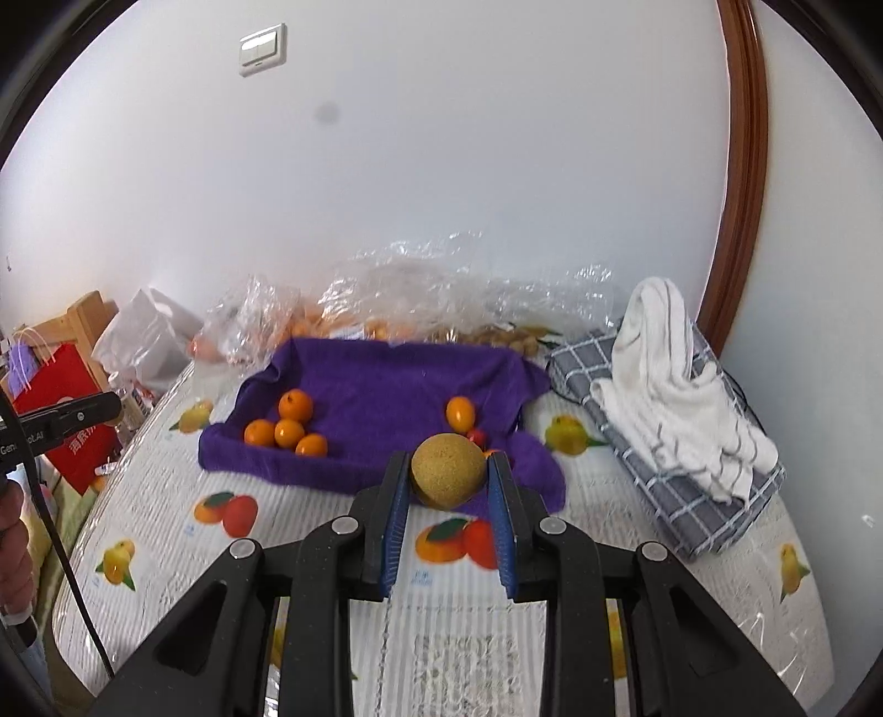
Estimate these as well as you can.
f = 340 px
### How wide is the round tan fruit from the gripper's point of view? Use cm. Leave out the unit.
2.5

### Distance of the grey checked cloth from the lens? Use cm. Leave out the unit.
23.7

### How far is the grey checked cloth at x=685, y=519 from the purple towel at x=386, y=386? Use cm. Leave out the unit.
37.5

